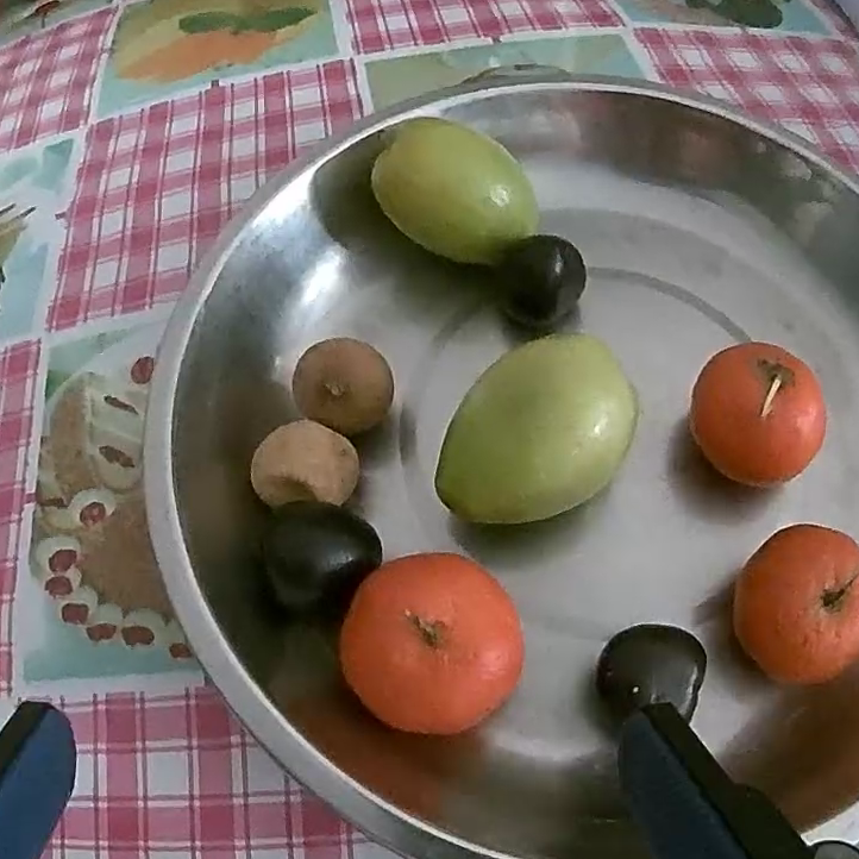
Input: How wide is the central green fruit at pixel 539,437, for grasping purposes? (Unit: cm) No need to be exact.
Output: approximately 5cm
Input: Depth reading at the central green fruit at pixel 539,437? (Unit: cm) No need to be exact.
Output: approximately 16cm
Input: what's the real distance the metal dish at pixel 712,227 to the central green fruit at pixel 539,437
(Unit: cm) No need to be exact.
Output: approximately 12cm
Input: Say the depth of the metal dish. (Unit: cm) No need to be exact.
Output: approximately 21cm
